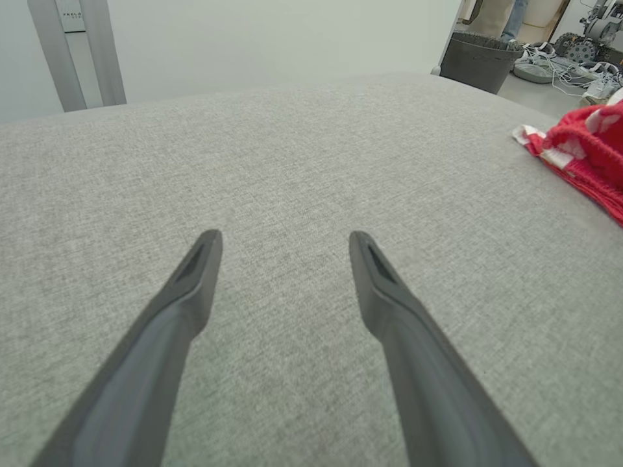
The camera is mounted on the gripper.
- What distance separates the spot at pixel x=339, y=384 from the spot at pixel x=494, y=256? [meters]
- 0.116m.
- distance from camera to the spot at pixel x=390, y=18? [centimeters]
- 76.9cm.
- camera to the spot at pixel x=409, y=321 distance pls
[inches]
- 3.0in.
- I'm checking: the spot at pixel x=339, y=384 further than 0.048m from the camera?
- Yes.
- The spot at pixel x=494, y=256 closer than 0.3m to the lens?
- Yes.
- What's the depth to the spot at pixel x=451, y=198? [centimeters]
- 21.0cm.
